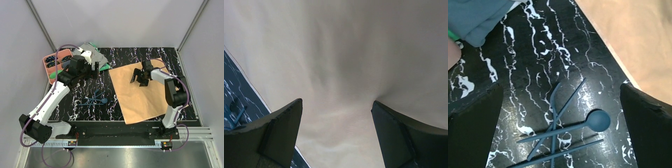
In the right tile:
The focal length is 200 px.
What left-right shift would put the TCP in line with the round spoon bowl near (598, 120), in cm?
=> 6.5 centimetres right.
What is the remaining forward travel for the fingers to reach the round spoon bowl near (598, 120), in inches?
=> Roughly 3.1 inches.
